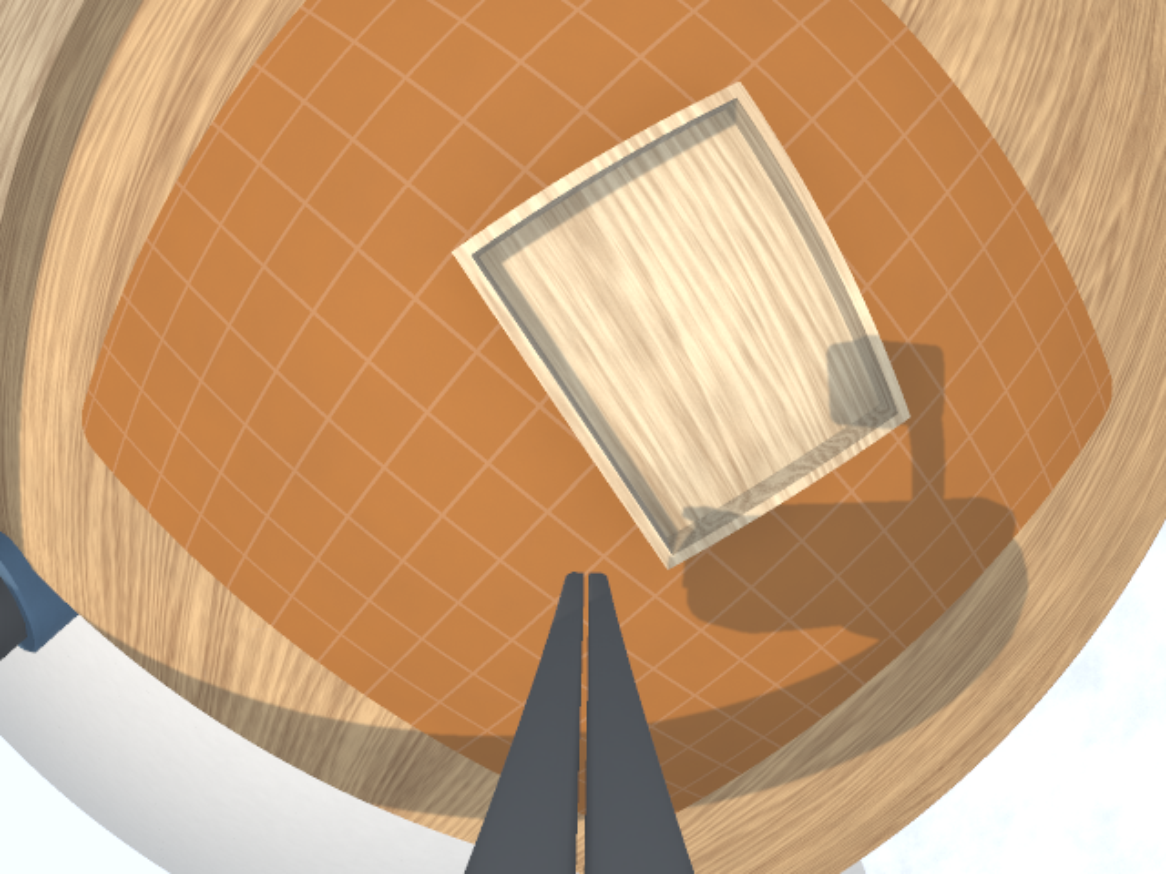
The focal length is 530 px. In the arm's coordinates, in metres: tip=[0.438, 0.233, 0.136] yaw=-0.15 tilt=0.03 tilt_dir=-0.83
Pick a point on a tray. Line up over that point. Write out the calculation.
Tray: pixel (693, 323)
Where the gripper would land: (584, 470)
Error right in the picture ≈ 0.035 m
Error up in the picture ≈ 0.052 m
Picture right, in the arm's axes = (cos(yaw), sin(yaw)) = (cos(-0.15), sin(-0.15)) = (0.989, -0.149)
Picture up, in the arm's axes = (-sin(yaw), cos(yaw)) = (0.149, 0.989)
Move = error right × picture right + error up × picture up = 0.035 × (0.989, -0.149) + 0.052 × (0.149, 0.989) = (0.042, 0.046) m
Target = tip + move = (0.438, 0.233) + (0.042, 0.046) = (0.480, 0.279) m
Distance to move = √(0.042² + 0.046²) = 0.062 m
Lined up before the move (within 0.02 m)? 0.062 ≥ 0.02, so no
